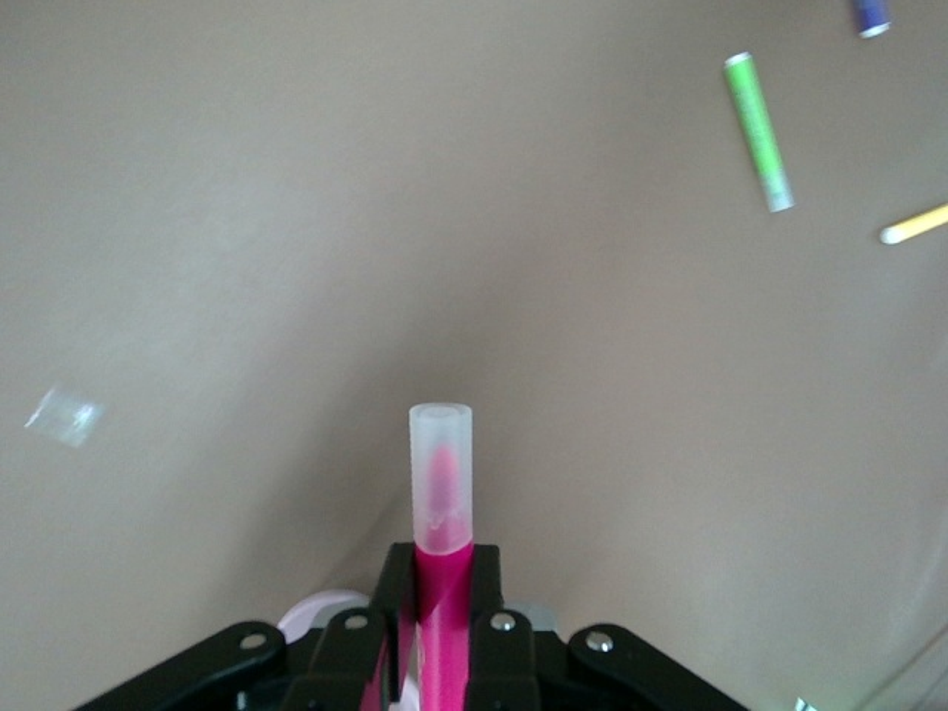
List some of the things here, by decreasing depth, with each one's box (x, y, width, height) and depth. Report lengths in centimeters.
- yellow marker: [880, 204, 68, 40], 54.3 cm
- green marker: [724, 52, 70, 160], 46.2 cm
- clear plastic piece: [25, 387, 79, 60], 33.2 cm
- clear plastic piece: [409, 403, 64, 152], 14.2 cm

